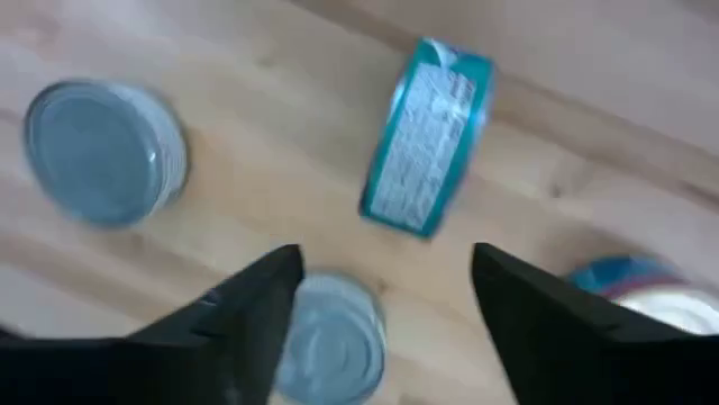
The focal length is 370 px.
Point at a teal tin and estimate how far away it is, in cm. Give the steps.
Position in the image: (427, 137)
Edges: (399, 228), (459, 49)
Apparent size = sqrt((459 - 399)^2 + (228 - 49)^2) = 189 px
Actual size ≈ 6.9 cm
Depth = focal length * actual size / apparent size = 370 * 6.9 / 189 = 13.5 cm
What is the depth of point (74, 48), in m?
0.218
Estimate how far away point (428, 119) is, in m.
0.124
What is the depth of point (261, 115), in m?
0.215
